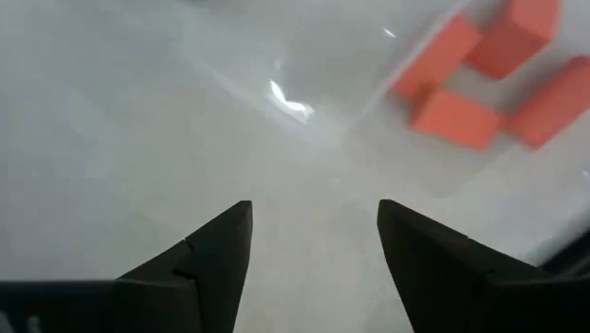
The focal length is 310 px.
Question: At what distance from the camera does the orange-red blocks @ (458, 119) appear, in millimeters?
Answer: roughly 208mm

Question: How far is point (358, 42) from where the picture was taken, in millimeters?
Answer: roughly 221mm

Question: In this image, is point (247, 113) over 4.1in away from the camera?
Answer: yes

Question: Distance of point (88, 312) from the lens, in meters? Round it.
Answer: roughly 0.03m

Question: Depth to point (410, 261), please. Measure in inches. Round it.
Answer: roughly 3in

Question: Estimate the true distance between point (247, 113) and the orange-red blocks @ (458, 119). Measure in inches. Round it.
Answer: roughly 6in

